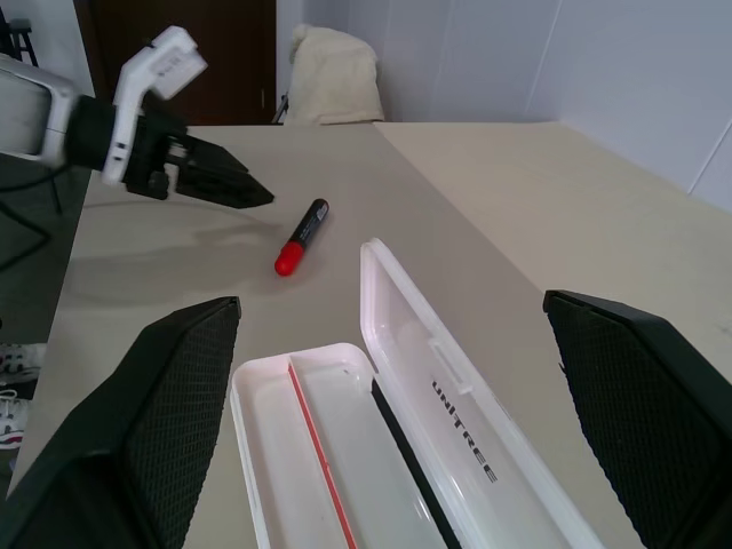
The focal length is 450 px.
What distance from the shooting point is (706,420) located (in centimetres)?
5.8

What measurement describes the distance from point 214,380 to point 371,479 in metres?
0.187

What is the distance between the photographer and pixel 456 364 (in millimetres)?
179

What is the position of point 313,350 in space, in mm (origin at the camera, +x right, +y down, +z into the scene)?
(-30, 49, 293)

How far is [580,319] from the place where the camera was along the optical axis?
0.088m

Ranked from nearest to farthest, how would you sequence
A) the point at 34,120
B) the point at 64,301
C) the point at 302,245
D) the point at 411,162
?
the point at 34,120 → the point at 64,301 → the point at 302,245 → the point at 411,162

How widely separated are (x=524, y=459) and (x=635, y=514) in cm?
8.7

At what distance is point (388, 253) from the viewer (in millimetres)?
235

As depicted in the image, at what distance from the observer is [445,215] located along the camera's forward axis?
0.497m

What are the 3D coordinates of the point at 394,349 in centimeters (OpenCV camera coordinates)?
(2.0, 4.4, 27.0)

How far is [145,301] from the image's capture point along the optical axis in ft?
1.116

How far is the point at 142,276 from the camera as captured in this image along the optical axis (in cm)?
36.2

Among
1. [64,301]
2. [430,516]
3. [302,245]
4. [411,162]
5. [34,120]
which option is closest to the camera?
[430,516]

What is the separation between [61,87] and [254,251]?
0.182 meters

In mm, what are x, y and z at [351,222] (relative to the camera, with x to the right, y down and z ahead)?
(-8, -53, 459)

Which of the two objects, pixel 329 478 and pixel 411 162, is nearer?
pixel 329 478

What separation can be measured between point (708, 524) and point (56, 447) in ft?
0.282

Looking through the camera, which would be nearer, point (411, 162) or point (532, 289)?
point (532, 289)

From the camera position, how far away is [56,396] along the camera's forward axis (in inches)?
10.60

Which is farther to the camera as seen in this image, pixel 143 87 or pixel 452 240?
pixel 452 240

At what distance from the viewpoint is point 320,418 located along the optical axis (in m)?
0.272

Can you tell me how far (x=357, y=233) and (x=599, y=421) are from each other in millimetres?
372

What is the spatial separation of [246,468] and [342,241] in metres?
0.235
